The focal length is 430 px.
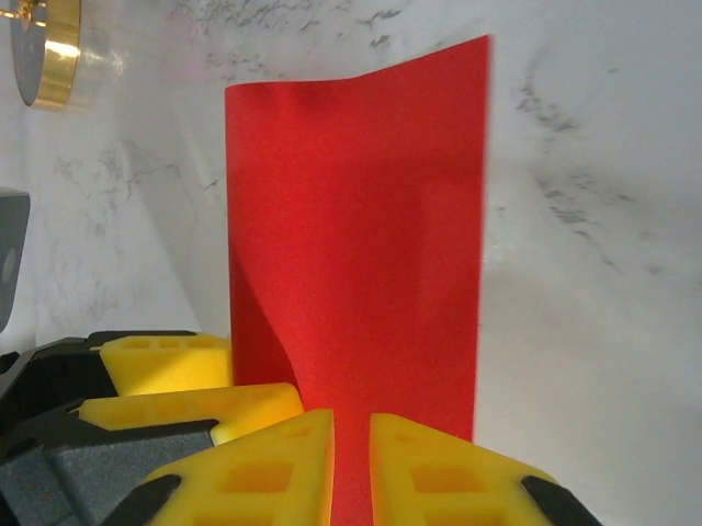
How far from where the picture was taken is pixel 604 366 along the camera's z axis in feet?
0.284

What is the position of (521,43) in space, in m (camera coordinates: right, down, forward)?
(0.038, -0.049, 0.094)

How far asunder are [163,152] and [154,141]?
15 mm

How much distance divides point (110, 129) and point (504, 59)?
27.5 centimetres

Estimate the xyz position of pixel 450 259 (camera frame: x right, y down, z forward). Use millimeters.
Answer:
(25, -2, 110)

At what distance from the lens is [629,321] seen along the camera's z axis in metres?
0.083

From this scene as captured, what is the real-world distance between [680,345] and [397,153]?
77 millimetres

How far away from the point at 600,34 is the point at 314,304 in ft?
0.335

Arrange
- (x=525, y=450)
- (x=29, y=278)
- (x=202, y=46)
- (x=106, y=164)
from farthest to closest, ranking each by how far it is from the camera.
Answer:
(x=29, y=278) > (x=106, y=164) > (x=202, y=46) > (x=525, y=450)

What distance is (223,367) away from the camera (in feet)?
0.550

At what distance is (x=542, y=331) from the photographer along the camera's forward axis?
3.74 inches

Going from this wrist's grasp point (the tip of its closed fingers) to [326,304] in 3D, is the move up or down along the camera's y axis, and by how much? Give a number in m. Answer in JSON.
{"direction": "up", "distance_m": 0.024}

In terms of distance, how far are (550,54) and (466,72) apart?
0.77 inches

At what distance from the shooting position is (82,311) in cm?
36.3

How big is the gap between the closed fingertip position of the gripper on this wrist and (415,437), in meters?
0.020

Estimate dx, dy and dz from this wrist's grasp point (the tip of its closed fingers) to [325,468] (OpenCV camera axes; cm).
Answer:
(-0.5, -0.3, -2.4)

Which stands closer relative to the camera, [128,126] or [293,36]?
[293,36]

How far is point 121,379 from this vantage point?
0.506ft

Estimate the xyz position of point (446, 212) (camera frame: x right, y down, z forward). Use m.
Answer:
(0.024, -0.014, 0.109)

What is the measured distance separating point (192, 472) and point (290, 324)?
0.084 meters

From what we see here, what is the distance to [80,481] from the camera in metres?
0.098

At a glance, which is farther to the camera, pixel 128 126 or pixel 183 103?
pixel 128 126

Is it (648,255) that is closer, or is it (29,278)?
(648,255)

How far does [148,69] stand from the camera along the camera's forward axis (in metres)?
0.237

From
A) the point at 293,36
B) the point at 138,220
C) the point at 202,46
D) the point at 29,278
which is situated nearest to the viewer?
the point at 293,36

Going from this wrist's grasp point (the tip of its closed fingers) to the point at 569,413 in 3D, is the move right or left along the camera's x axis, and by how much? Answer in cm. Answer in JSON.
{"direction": "right", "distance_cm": 4.6}

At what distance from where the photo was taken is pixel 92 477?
0.323ft
